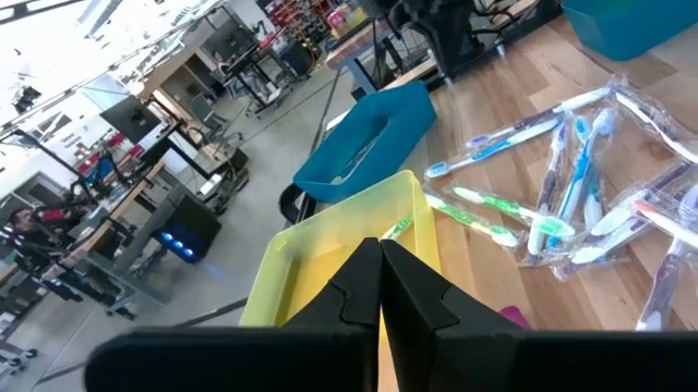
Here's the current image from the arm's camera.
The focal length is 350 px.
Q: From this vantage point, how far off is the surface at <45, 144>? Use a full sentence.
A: In this image, the depth of the surface at <45, 144> is roughly 401.7 cm.
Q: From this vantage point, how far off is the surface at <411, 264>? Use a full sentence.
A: In this image, the depth of the surface at <411, 264> is roughly 8.6 cm.
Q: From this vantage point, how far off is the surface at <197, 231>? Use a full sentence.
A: In this image, the depth of the surface at <197, 231> is roughly 362.6 cm.
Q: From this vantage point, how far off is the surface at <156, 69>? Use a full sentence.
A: In this image, the depth of the surface at <156, 69> is roughly 518.5 cm.
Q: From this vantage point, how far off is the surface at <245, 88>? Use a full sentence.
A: In this image, the depth of the surface at <245, 88> is roughly 623.2 cm.
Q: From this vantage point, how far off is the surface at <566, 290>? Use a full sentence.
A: In this image, the depth of the surface at <566, 290> is roughly 30.1 cm.
